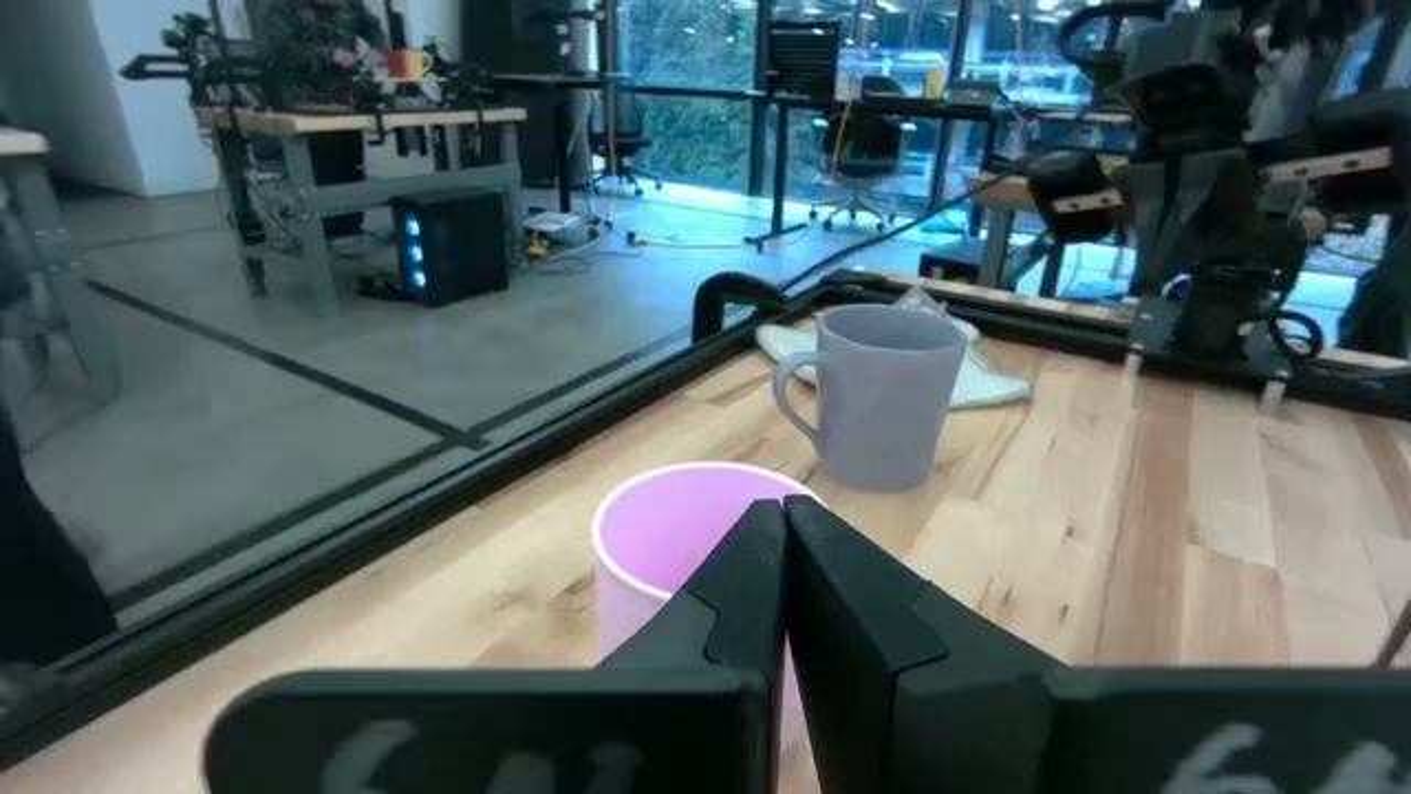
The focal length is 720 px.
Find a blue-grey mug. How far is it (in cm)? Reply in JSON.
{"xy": [889, 353], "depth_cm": 39.7}
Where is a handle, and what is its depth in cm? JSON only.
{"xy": [801, 360], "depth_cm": 43.2}
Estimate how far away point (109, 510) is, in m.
1.774
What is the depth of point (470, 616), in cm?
33.6
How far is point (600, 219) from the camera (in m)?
4.538
